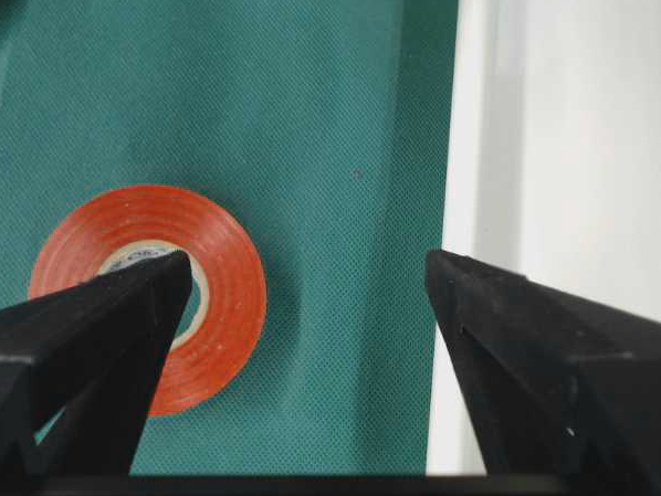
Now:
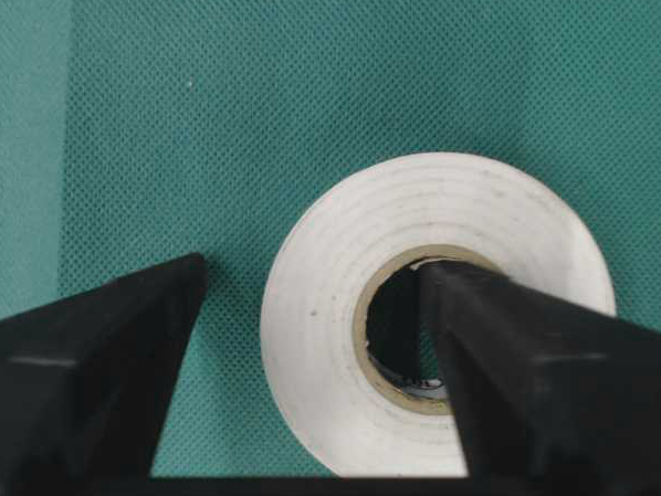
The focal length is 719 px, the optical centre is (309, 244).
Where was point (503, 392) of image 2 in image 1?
on the gripper
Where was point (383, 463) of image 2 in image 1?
out of view
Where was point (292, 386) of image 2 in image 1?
out of view
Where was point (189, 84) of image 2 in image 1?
out of view
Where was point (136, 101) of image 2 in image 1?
out of view
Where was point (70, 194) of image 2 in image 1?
out of view
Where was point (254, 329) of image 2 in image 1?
out of view
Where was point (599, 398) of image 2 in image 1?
on the gripper
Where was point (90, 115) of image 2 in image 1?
out of view
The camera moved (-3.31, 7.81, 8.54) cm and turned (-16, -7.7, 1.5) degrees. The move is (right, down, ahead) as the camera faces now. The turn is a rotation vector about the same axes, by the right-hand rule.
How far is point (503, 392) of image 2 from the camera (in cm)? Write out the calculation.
Match in image 1: it moves with the camera, so can't triangulate
Estimated depth: about 10.2 cm
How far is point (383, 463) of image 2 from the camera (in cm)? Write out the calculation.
Match in image 1: out of view, so can't triangulate
Estimated depth: about 15.3 cm
